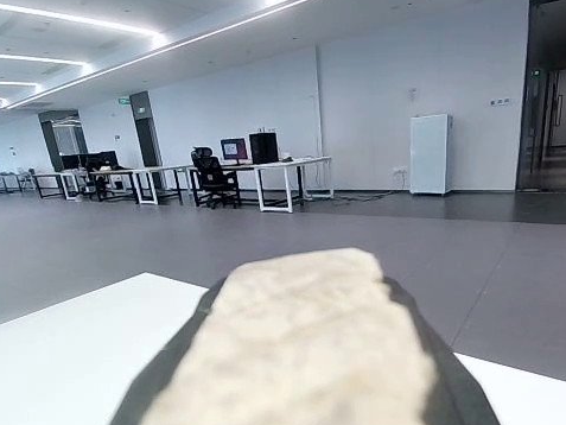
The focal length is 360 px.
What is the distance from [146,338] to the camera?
0.571 metres

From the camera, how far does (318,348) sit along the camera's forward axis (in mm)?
90

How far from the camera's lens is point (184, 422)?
0.071 metres

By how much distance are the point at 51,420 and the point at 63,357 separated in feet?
0.510

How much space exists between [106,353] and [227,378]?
545mm

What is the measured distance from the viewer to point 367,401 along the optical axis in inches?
2.96

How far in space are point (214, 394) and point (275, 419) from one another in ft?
0.051

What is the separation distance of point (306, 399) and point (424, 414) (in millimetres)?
27

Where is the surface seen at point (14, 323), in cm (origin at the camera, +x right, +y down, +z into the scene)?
(-49.0, 20.5, 68.1)

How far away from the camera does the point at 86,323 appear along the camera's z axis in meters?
0.650

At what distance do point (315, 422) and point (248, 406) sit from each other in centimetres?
1.5

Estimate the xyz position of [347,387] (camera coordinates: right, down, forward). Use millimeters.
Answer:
(15, 40, 79)

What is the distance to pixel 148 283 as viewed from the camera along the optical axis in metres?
0.835

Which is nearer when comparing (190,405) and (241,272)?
(190,405)

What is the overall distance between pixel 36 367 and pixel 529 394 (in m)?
0.639

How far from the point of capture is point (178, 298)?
0.727 m

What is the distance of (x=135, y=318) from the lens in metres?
0.648

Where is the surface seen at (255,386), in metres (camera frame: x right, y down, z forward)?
(-0.006, 0.040, 0.079)

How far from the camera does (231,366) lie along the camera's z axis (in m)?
0.085
